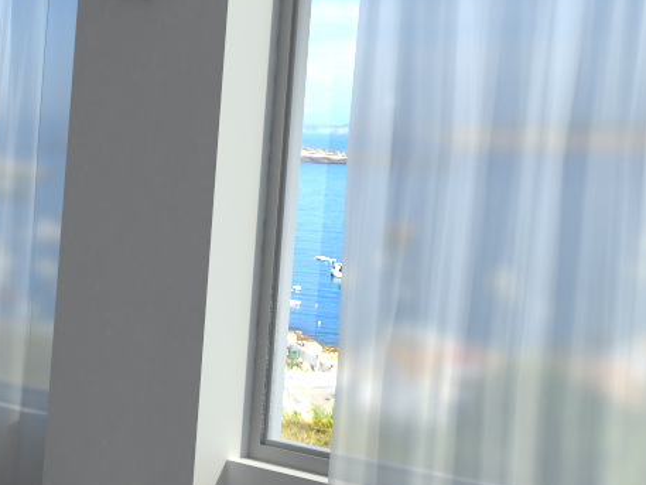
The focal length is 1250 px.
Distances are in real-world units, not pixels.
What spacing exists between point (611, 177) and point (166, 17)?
165 cm

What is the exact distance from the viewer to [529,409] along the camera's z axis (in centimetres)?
331

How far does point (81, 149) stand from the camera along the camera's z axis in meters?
4.39

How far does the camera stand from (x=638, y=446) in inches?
123

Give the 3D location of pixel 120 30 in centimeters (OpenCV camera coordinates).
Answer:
(-70, -74, 429)

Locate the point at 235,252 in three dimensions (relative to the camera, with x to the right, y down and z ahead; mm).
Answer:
(-285, 32, 4064)

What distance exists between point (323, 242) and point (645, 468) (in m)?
1.33

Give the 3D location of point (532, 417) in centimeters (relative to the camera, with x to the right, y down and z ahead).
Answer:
(53, 45, 328)

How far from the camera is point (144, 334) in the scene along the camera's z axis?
13.6 ft

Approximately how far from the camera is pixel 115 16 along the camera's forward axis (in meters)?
4.31

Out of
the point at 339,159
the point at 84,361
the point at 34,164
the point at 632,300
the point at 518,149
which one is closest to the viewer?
the point at 632,300

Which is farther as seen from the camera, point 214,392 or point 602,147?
point 214,392

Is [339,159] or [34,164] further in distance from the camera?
[34,164]

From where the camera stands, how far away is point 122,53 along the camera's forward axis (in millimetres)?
4282

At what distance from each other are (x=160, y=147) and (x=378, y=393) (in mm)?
1154

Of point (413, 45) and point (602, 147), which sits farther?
point (413, 45)

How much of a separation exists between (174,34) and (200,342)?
1025mm

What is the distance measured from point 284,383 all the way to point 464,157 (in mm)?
1059

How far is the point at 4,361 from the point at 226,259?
1.23 m

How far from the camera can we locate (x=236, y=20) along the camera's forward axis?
401 cm

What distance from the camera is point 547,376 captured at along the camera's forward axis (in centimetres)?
326

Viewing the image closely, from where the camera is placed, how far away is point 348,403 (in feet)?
12.1

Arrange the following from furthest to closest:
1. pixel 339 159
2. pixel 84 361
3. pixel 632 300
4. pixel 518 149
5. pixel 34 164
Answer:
pixel 34 164 → pixel 84 361 → pixel 339 159 → pixel 518 149 → pixel 632 300
